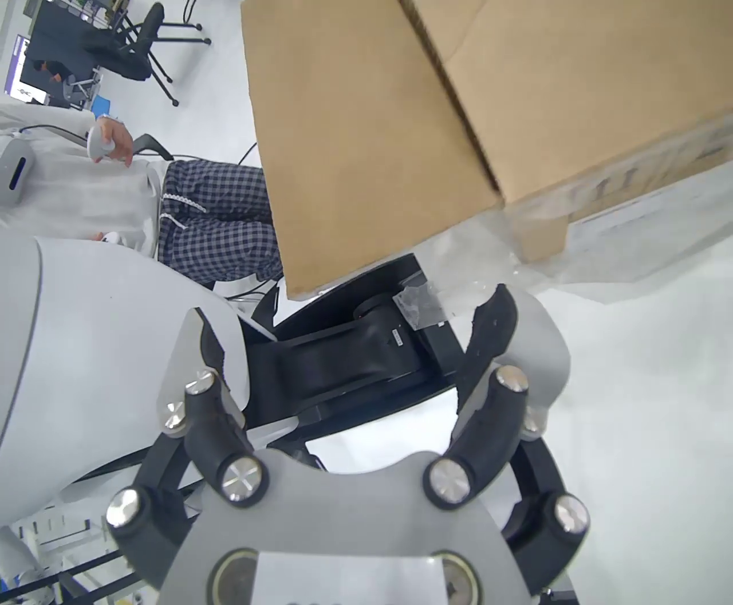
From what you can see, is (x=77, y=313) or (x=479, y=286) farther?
(x=479, y=286)

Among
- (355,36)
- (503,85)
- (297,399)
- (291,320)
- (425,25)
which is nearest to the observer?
(503,85)

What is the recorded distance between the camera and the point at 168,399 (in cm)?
8.1

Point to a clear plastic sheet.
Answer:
[602,240]

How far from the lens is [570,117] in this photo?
0.316 feet

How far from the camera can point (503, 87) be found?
11.0cm

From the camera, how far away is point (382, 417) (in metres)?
0.569

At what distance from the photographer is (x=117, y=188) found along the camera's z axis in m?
0.672

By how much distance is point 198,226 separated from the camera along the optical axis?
0.745m

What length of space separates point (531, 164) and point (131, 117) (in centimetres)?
403.7

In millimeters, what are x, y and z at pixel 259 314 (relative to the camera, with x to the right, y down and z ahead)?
(-301, 67, 878)

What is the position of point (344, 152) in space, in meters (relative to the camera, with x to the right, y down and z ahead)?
(-0.005, -0.081, 0.154)

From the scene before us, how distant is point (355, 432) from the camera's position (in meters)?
0.599

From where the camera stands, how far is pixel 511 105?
108mm

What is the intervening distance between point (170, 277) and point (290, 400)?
0.431 m

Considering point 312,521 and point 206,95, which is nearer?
point 312,521

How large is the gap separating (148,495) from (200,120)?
2.539 meters

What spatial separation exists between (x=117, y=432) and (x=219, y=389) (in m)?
0.170
